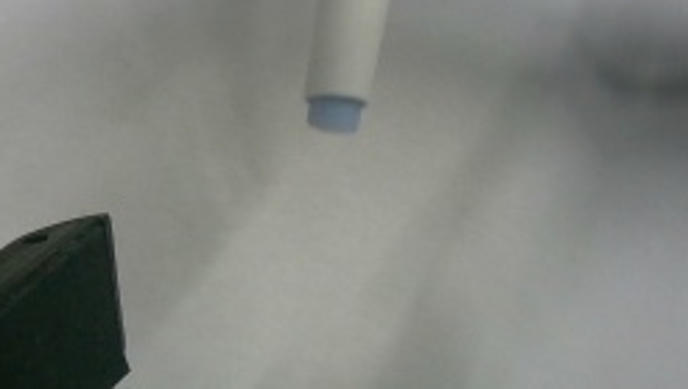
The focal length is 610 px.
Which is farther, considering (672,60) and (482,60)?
(672,60)

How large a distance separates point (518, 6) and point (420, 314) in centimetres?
17.3

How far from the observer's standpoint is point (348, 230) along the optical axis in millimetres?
180

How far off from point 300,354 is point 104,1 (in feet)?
0.461

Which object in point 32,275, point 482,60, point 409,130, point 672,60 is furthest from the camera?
point 672,60

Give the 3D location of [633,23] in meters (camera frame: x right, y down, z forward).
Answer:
(0.143, -0.084, 0.298)

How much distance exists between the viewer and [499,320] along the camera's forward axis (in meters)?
0.175

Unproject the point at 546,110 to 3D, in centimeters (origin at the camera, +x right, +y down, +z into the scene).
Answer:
(8.0, -3.3, 23.9)

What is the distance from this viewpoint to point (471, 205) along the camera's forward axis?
0.199m

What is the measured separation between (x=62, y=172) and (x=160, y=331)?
5.5cm

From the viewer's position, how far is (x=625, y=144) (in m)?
0.240

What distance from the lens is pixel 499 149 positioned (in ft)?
0.716

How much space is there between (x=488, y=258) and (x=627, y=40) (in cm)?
16.3

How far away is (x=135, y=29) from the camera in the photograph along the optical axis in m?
0.207

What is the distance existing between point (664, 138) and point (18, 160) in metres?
0.237

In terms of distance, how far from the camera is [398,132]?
210mm

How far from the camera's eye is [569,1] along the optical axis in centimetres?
29.5

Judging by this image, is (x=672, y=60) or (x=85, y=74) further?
(x=672, y=60)

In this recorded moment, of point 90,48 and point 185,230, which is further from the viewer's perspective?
point 90,48

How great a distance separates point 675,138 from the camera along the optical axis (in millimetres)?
251

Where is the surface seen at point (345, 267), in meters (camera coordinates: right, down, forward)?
(0.000, 0.021, 0.172)

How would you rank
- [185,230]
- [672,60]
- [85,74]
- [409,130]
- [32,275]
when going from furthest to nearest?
[672,60], [409,130], [85,74], [185,230], [32,275]
